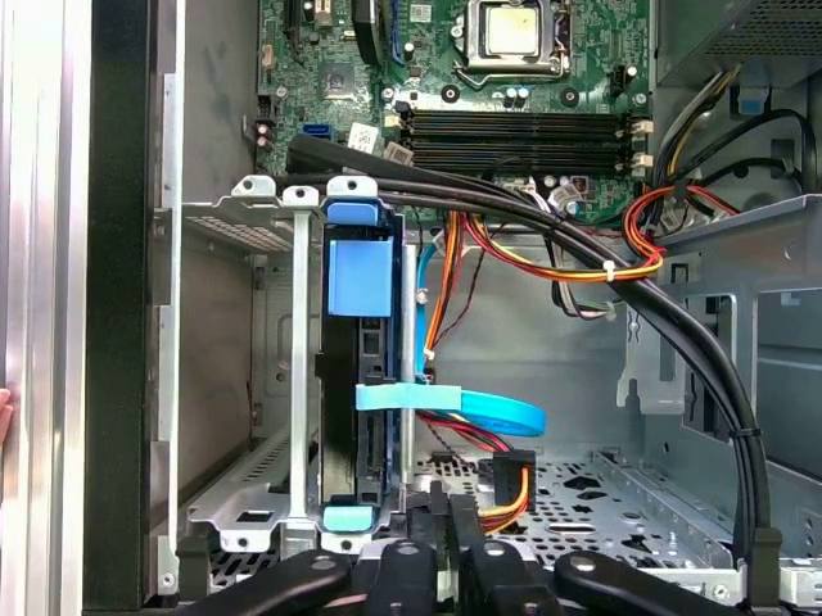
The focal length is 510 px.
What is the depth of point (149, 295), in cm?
16.2
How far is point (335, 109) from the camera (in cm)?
31.8
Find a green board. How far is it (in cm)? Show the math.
Location: (609, 28)
Endpoints: (260, 86), (647, 86)
Size in pixels = 647 - 260 = 387 px
Real size ≈ 24.5 cm
Depth = focal length * real size / size in pixels = 510 * 24.5 / 387 = 32.3 cm
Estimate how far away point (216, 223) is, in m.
0.214
